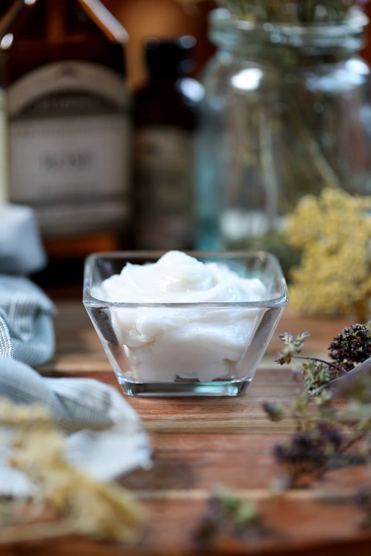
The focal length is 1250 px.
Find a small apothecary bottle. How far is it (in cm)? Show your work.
Location: (165, 146)
Endpoints: (161, 248), (170, 39)
Size in the image = sqrt((170 - 161)^2 + (248 - 39)^2) = 209 px
True size: about 10.6 cm
Depth = focal length * true size / size in the image = 1250 * 10.6 / 209 = 63.4 cm
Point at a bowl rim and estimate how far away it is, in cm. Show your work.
Location: (195, 253)
Endpoints: (84, 277), (286, 283)
Size in the image = sqrt((286 - 84)^2 + (283 - 277)^2) = 202 px
True size: about 8.2 cm
Depth = focal length * true size / size in the image = 1250 * 8.2 / 202 = 50.7 cm
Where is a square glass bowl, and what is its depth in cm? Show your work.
Location: (185, 328)
Endpoints: (96, 330), (276, 325)
Size in the image = sqrt((276 - 96)^2 + (330 - 325)^2) = 180 px
True size: about 6.6 cm
Depth = focal length * true size / size in the image = 1250 * 6.6 / 180 = 45.8 cm
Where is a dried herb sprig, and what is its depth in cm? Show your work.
Location: (229, 521)
Endpoints: (196, 531), (258, 512)
Size in the image = sqrt((258 - 196)^2 + (531 - 512)^2) = 65 px
True size: about 2.0 cm
Depth = focal length * true size / size in the image = 1250 * 2.0 / 65 = 38.5 cm
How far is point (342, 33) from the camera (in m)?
0.570
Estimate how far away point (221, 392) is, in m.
0.471
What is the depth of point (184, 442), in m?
0.437
